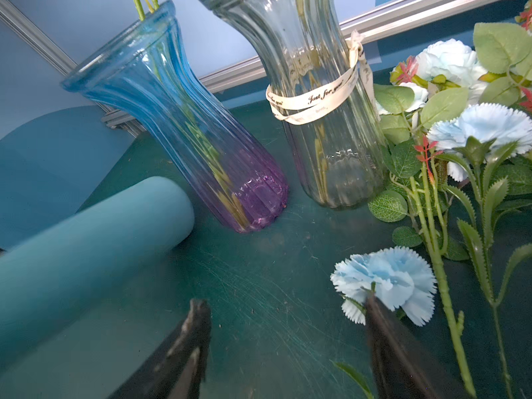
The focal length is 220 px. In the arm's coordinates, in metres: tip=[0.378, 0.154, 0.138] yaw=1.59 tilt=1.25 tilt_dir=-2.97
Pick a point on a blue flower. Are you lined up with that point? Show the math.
Blue flower: at (400, 273)
Spot straight below the gripper: (347, 363)
Offset right in the picture: about 0.056 m
Offset up in the picture: about 0.038 m
Picture right, in the arm's axes = (cos(yaw), sin(yaw)) = (cos(1.59), sin(1.59)) = (-0.019, 1.000)
Picture up, in the arm's axes = (-sin(yaw), cos(yaw)) = (-1.000, -0.019)
Move = offset right * picture right + offset up * picture up = 0.056 * (-0.019, 1.000) + 0.038 * (-1.000, -0.019) = (-0.039, 0.055) m
New position = tip + move = (0.378, 0.154) + (-0.039, 0.055) = (0.339, 0.209) m
Length of the move = sqrt((-0.039)^2 + 0.055^2) = 0.067 m
Lined up (within 0.02 m)? 0.067 >= 0.02, so no
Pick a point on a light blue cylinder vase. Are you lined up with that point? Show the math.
Light blue cylinder vase: at (32, 288)
Spot straight below the gripper: (347, 363)
Offset right in the picture: about -0.248 m
Offset up in the picture: about 0.047 m
Picture right, in the arm's axes = (cos(yaw), sin(yaw)) = (cos(1.59), sin(1.59)) = (-0.019, 1.000)
Picture up, in the arm's axes = (-sin(yaw), cos(yaw)) = (-1.000, -0.019)
Move = offset right * picture right + offset up * picture up = -0.248 * (-0.019, 1.000) + 0.047 * (-1.000, -0.019) = (-0.042, -0.249) m
New position = tip + move = (0.378, 0.154) + (-0.042, -0.249) = (0.336, -0.095) m
Length of the move = sqrt((-0.042)^2 + (-0.249)^2) = 0.253 m
Lined up (within 0.02 m)? 0.253 >= 0.02, so no
